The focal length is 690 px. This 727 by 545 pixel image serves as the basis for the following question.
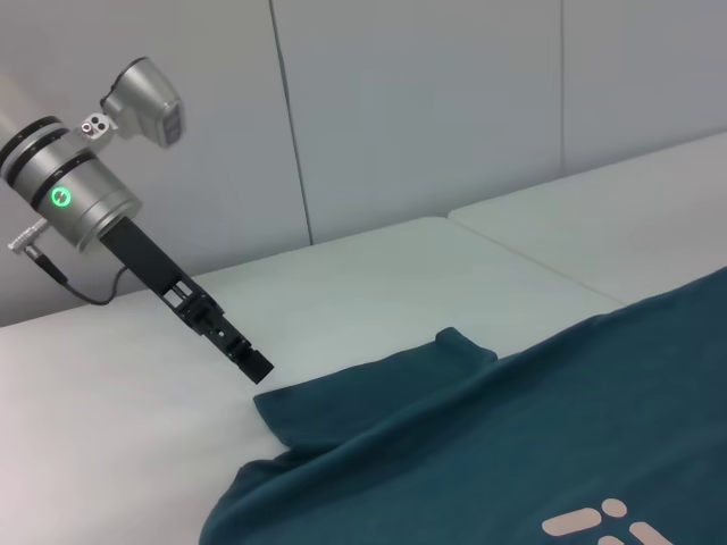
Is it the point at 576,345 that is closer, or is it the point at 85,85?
the point at 576,345

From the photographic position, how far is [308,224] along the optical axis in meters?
0.877

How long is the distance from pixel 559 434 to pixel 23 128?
1.297ft

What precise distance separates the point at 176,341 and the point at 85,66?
0.307 m

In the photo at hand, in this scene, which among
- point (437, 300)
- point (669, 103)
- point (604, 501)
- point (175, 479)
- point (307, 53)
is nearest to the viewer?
point (604, 501)

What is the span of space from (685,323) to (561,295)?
11.5 cm

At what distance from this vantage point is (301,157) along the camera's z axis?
843 millimetres

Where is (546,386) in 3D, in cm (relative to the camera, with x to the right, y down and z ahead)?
(13.3, 8.4, 51.9)

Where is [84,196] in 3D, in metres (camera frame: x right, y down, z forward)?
(-0.177, -0.049, 0.431)

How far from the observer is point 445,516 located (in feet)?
1.352

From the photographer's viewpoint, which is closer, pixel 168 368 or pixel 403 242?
pixel 168 368

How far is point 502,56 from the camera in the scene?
0.901 metres

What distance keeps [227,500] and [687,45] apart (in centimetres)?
91.4

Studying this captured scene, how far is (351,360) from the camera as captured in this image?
59.6 cm

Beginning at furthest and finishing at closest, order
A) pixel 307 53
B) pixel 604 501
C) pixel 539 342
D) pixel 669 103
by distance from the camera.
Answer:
1. pixel 669 103
2. pixel 307 53
3. pixel 539 342
4. pixel 604 501

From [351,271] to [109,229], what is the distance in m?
0.367

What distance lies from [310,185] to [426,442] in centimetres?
46.1

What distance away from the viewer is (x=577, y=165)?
3.305ft

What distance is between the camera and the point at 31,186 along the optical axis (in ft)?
1.401

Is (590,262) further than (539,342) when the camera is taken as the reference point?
Yes

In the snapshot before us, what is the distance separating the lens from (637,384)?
509mm

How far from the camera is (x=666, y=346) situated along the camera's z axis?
55.0cm

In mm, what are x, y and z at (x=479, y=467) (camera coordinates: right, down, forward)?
(71, 124, 446)
